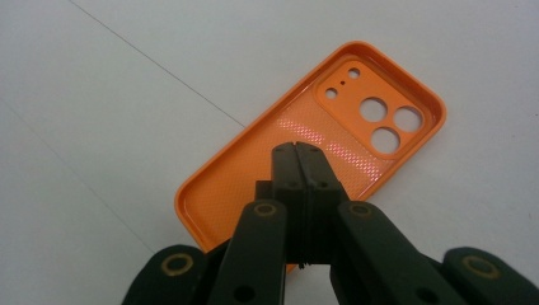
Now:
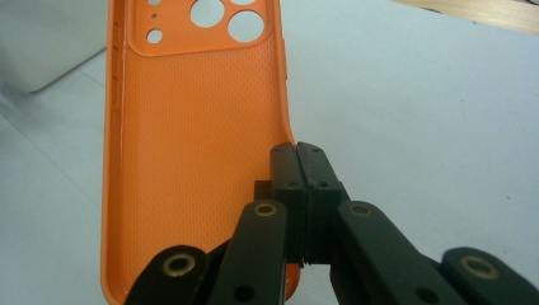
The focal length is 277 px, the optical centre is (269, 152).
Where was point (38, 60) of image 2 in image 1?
out of view
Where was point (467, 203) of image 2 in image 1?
[533, 168]
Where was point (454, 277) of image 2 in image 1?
on the gripper
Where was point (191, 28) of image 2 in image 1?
moved
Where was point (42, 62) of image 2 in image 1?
out of view
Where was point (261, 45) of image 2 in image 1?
moved
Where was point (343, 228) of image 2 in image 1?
on the gripper
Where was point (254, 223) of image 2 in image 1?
on the gripper
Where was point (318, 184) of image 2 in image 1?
on the gripper
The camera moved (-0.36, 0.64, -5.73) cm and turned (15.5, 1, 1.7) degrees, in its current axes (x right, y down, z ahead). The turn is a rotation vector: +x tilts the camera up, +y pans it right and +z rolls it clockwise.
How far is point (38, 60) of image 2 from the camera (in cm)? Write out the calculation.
Same point in image 1: out of view, so can't triangulate
Estimated depth ≈ 30.4 cm
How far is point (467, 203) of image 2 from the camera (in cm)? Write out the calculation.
Same point in image 1: (533, 168)
Lens distortion: small
Without the rotation = (533, 168) rotated by (-15.5, -1, -1.7) degrees = (538, 237)
Parallax in x = 538 - 467 = 71 px
Pixels from centre = 538 - 269 = 269 px
Depth = (focal length * move right - pixels from centre * move ahead) / parallax = (277 * (-0.36) - 269 * (-5.73)) / 71 = (-99.72 - (-1541.37)) / 71 = 1441.65 / 71 = 20.3 cm
